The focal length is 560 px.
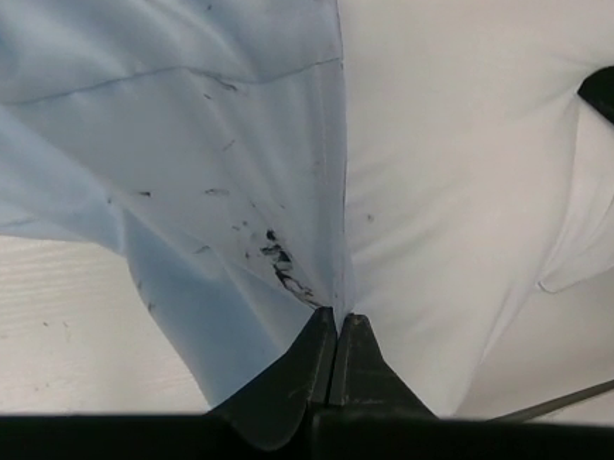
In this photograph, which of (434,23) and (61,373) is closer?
(434,23)

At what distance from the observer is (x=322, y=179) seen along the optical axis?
19.4 centimetres

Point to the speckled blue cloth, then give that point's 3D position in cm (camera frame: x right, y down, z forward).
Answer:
(120,102), at (-6.1, -4.2, 19.1)

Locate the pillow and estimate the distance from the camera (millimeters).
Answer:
(473, 131), 220 millimeters

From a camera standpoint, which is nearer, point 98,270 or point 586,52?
point 586,52

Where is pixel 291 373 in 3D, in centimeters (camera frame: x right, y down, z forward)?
(-0.3, 2.5, 9.8)

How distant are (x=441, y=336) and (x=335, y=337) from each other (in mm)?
127

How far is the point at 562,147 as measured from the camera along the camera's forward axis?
0.753 feet

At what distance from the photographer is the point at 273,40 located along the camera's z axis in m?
0.186

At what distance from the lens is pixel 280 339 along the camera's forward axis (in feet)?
0.639

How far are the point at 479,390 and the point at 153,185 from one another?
0.394 meters

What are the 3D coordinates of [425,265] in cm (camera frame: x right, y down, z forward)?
(4.9, 1.5, 22.7)

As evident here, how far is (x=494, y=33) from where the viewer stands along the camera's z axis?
21.1 centimetres

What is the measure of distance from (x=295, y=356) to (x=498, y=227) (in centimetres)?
15.1

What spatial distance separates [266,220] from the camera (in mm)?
190

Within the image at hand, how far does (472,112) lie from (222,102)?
0.320 feet

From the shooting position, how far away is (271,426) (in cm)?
7.3

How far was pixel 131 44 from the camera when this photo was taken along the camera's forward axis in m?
0.184

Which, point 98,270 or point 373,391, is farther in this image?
point 98,270
